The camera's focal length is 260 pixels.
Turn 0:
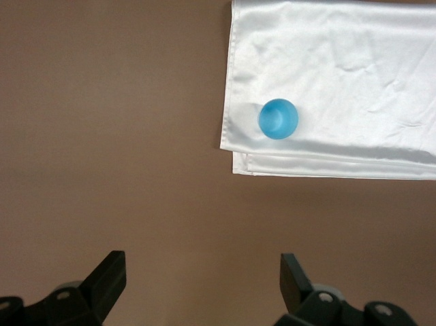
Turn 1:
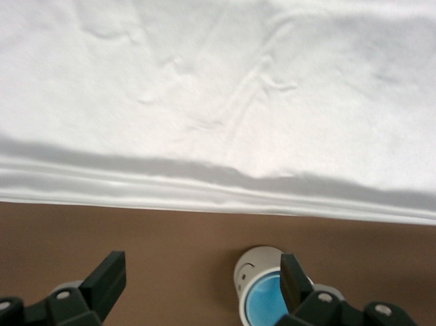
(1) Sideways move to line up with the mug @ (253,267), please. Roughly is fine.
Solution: right: 5 cm
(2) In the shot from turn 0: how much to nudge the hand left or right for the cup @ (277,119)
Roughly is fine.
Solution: right: 12 cm
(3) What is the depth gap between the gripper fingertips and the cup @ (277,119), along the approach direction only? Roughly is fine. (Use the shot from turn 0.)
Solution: 33 cm
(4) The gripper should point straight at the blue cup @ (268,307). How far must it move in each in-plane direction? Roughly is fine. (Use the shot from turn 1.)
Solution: right: 6 cm, down: 11 cm
